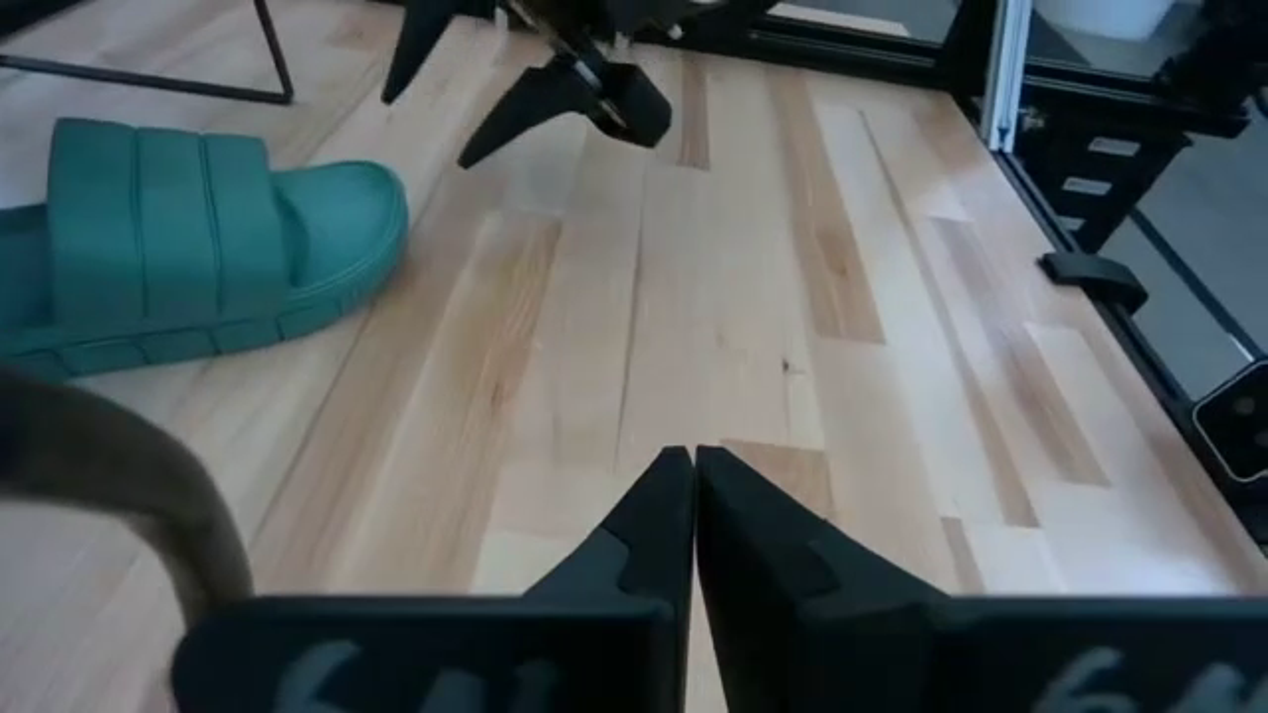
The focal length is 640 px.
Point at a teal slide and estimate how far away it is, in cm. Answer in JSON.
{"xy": [189, 236], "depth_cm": 24.2}
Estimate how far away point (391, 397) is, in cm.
26.7
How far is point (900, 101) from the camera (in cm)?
56.1
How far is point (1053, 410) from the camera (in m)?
0.314
